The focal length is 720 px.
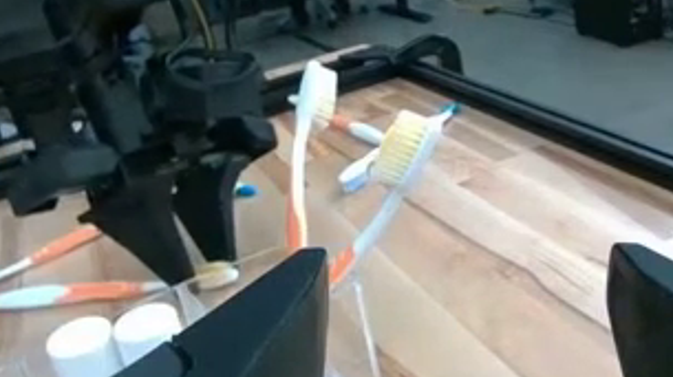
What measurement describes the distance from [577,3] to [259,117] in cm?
354.0

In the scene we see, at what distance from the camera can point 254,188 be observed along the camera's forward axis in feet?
2.00

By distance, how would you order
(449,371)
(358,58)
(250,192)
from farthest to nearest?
1. (358,58)
2. (250,192)
3. (449,371)

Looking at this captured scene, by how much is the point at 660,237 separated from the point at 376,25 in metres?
4.36

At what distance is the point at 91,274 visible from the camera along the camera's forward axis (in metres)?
0.53

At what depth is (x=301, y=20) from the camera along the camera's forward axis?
4749mm

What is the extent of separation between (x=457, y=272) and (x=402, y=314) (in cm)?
4.9

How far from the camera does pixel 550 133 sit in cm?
57.8

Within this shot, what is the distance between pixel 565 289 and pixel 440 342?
79mm

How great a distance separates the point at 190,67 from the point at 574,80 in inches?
118.53

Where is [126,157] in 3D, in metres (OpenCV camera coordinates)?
(-0.118, -0.018, 0.424)

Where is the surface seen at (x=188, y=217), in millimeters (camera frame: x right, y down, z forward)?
(-96, 19, 489)

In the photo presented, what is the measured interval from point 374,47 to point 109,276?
45.8 cm

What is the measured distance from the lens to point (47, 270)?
0.55m

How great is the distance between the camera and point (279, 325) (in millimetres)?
81

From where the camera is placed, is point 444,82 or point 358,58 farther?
point 358,58

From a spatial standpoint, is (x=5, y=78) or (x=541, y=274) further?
(x=5, y=78)

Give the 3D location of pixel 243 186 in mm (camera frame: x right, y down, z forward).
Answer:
(-75, -2, 611)

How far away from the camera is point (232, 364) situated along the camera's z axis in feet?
0.23

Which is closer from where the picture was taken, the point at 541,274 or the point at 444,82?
the point at 541,274

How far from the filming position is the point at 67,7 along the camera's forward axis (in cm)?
40.9

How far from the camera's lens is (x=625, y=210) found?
1.480 feet

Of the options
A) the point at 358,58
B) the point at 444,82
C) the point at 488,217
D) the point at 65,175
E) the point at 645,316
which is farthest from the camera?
the point at 358,58
